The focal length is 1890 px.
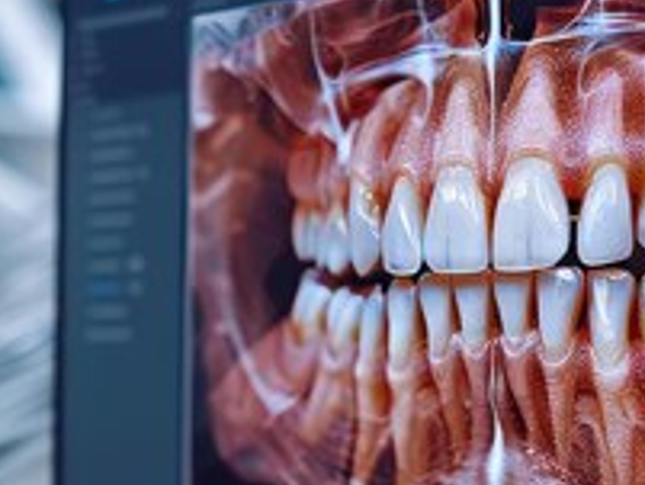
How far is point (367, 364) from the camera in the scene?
0.79 metres

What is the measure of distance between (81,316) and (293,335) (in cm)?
14

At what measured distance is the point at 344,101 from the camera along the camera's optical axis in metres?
0.81

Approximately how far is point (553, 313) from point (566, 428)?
45 millimetres

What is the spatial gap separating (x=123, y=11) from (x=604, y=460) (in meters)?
0.34

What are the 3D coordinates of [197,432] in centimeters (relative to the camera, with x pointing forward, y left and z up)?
(86, 6, -9)

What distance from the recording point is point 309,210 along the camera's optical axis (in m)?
0.83

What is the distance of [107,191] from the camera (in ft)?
2.98

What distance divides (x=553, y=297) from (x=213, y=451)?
0.20 m

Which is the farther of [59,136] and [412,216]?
[59,136]

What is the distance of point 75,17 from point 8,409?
0.31 metres

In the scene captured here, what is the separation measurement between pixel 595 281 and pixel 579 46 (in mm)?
91

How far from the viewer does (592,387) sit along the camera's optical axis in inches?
28.1

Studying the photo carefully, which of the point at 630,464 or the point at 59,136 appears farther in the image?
the point at 59,136

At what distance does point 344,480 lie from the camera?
0.80 meters

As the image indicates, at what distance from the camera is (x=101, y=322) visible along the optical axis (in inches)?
35.7

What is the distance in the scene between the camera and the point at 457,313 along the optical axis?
76 centimetres

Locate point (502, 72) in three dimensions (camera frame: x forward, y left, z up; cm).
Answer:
(76, -7, 7)

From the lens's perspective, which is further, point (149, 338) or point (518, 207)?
point (149, 338)

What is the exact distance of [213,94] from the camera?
2.83 feet

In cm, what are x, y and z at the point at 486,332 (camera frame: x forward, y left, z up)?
(75, -7, -4)
